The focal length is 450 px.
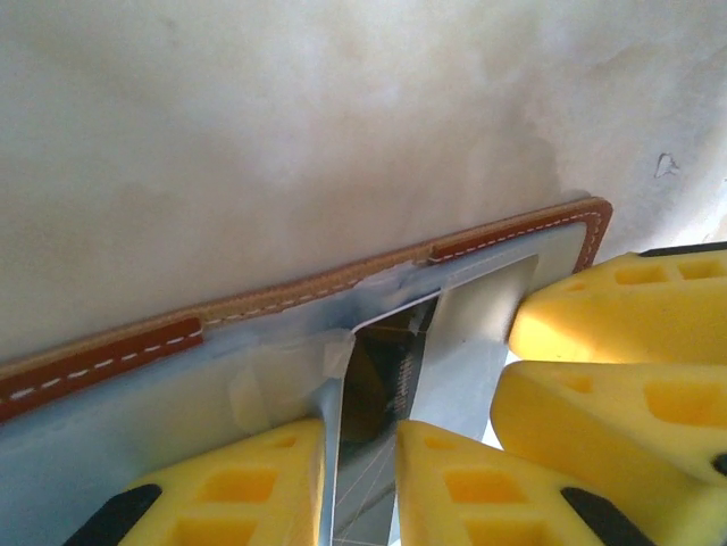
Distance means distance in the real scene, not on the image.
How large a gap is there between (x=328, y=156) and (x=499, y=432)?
62 mm

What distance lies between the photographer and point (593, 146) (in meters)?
0.100

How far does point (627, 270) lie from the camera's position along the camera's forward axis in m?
0.110

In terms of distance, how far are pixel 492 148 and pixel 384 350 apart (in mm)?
43

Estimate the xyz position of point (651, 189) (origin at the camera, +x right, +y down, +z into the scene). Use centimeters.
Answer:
(8.6, -2.5, 12.8)

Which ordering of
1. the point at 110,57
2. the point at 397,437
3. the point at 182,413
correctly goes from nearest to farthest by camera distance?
the point at 110,57 → the point at 182,413 → the point at 397,437

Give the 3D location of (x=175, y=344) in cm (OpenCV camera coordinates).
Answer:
(-2.6, 1.0, 6.4)

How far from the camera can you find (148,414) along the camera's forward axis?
6.5cm

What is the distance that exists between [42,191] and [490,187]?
0.073m

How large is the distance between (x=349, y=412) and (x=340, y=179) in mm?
45

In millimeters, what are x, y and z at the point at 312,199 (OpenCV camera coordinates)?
(-6, -12, 67)

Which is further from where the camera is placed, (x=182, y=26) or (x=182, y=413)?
(x=182, y=413)

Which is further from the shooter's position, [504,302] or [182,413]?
[504,302]

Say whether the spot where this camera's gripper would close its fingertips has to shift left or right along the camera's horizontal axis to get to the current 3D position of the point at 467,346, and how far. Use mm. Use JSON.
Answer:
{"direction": "right", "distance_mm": 24}

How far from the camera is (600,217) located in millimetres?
115

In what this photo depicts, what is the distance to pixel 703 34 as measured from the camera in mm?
102

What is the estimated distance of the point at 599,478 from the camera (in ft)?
0.217

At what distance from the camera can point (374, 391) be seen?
0.088 m

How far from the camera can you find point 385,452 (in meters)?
0.100

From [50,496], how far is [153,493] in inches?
0.56

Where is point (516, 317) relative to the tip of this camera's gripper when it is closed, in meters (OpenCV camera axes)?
(0.040, -0.024, 0.019)

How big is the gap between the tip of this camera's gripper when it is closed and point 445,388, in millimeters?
24

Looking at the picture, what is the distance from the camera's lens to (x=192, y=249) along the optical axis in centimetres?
6.1

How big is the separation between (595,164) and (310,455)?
3.57 inches

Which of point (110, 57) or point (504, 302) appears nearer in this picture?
point (110, 57)

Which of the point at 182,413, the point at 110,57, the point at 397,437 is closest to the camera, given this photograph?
the point at 110,57

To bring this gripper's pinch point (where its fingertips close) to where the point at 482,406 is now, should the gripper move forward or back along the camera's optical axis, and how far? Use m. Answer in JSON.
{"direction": "forward", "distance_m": 0.029}
